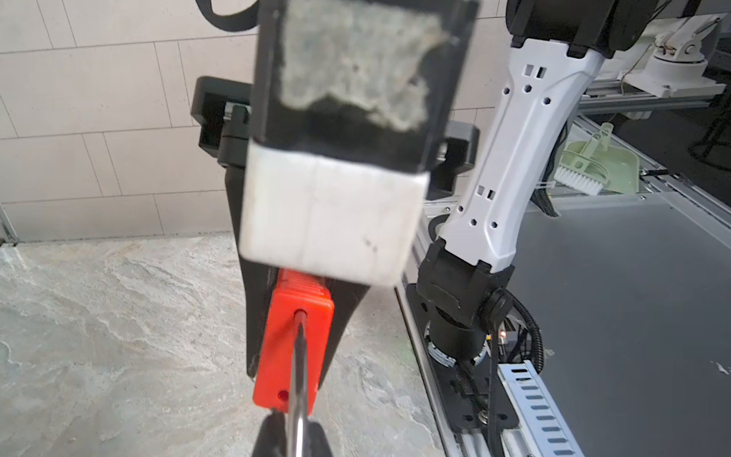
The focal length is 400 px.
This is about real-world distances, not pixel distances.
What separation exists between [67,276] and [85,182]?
0.174m

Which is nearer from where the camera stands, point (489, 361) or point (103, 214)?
point (489, 361)

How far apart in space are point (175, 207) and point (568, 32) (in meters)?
0.651

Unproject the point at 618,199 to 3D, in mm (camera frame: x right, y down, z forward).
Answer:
(440, -52, 827)

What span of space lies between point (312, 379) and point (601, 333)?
0.546m

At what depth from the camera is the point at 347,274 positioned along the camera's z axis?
0.238 ft

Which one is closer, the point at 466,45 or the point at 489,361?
the point at 466,45

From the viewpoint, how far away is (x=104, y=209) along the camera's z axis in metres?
0.688

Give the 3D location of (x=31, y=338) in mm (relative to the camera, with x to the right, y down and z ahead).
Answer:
(-469, 147, 488)

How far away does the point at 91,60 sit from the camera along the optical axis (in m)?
0.544

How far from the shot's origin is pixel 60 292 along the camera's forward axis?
1.814 feet

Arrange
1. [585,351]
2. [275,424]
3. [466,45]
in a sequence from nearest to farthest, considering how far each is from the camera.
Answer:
[466,45]
[275,424]
[585,351]

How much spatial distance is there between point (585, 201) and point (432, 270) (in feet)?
1.615

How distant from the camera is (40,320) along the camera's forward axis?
1.678ft

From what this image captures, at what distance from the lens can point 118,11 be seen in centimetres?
51.9

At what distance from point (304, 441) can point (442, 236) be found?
373 millimetres

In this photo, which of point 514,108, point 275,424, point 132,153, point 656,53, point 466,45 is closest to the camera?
point 466,45

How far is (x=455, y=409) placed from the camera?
47.7cm

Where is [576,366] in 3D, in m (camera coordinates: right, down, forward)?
(0.239, 0.150, 0.543)

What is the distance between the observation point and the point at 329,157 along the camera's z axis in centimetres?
6.3

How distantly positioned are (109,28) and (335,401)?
0.589 metres

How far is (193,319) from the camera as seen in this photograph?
0.541 meters

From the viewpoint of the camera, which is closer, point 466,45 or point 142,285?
point 466,45
